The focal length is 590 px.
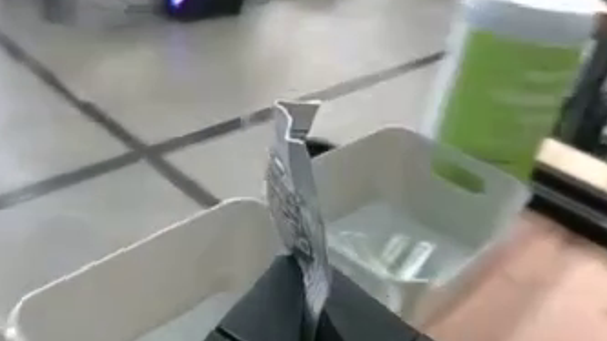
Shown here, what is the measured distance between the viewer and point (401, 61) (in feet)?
11.57

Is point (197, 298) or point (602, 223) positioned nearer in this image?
point (197, 298)

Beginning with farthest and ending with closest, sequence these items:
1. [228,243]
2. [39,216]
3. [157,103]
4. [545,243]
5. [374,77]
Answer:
[374,77] → [157,103] → [39,216] → [545,243] → [228,243]

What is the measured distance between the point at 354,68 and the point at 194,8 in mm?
1059

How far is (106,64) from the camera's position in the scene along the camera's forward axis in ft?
9.30

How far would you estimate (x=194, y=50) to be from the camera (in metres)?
3.18

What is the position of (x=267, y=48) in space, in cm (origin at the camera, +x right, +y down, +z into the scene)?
(-21.6, -69.1, 337.9)

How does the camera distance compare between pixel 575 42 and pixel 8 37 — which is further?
pixel 8 37

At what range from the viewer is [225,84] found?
287.3 cm

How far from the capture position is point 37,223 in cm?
174.7

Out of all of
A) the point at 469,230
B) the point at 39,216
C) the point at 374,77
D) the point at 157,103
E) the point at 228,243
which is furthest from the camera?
the point at 374,77

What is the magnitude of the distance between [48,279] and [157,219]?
0.42 m

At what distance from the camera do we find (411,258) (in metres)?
0.51

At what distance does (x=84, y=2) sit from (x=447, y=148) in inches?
138.37

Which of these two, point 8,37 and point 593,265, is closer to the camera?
point 593,265

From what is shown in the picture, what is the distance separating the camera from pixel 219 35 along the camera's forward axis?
11.284 feet

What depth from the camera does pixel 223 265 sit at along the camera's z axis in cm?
42.7

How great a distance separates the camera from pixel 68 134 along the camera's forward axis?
2224 mm

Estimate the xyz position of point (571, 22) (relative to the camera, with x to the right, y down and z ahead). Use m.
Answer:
(0.207, -0.115, 0.487)

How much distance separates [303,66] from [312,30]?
2.078 ft

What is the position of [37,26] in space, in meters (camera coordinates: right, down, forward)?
(-1.450, -0.785, 3.106)

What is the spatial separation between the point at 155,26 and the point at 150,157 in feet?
4.83

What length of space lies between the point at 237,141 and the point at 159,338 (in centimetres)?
204.2
